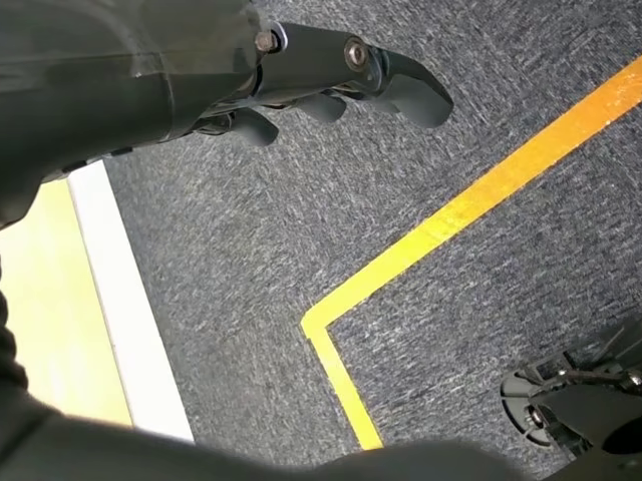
Operator: Which of the two, pixel (607, 123) or pixel (299, 452), is further from the camera? Tell me briefly.
Robot: Between pixel (607, 123) and pixel (299, 452), the object deeper in the scene is pixel (299, 452).
Operator: How much distance separates the camera from pixel (429, 173)? Tell me briefly.
Robot: Looking through the camera, pixel (429, 173) is about 60.0 centimetres away.
Operator: am i right that pixel (560, 143) is further from camera than pixel (313, 445)
Robot: nope
Operator: What's the distance from my viewpoint to pixel (279, 384)? Tell me briefly.
Robot: From the lens, pixel (279, 384) is about 75.1 centimetres away.
